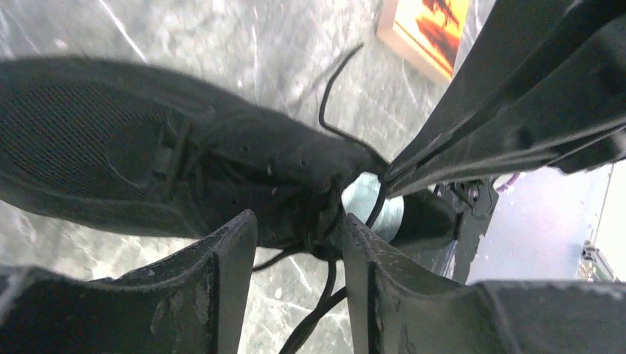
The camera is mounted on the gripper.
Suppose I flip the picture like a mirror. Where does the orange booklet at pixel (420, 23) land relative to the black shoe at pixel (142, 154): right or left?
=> Left
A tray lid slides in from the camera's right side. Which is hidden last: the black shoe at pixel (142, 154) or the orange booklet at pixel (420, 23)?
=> The black shoe
